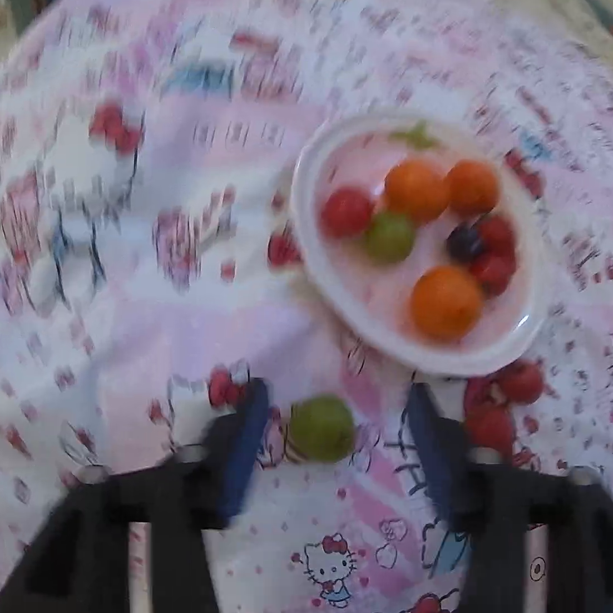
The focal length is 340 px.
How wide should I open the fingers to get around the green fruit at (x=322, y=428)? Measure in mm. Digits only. 31
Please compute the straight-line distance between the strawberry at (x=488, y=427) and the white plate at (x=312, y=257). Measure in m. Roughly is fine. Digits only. 0.13
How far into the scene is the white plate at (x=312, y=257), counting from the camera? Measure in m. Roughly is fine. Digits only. 0.17
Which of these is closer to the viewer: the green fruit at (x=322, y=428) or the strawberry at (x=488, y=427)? green fruit
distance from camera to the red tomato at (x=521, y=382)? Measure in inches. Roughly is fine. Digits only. 7
